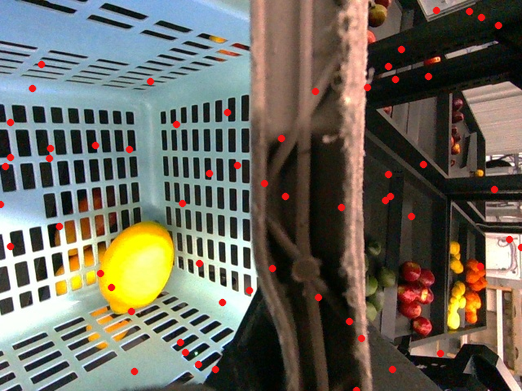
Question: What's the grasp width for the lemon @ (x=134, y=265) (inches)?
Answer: 3.2 in.

